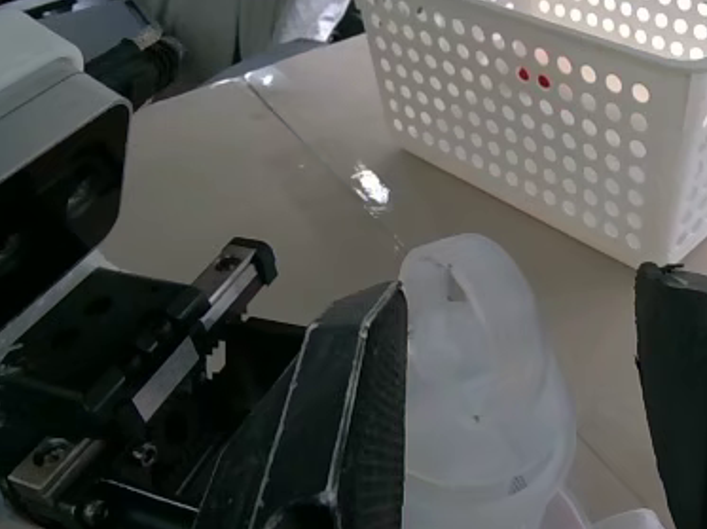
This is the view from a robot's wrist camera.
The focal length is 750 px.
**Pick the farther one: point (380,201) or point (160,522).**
Point (380,201).

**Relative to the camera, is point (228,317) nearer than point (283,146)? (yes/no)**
Yes.

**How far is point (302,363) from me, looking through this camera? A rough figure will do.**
8 centimetres.

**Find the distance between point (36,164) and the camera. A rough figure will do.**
12 centimetres.

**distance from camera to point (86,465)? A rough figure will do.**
14 centimetres.

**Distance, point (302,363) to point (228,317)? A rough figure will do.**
10 centimetres.

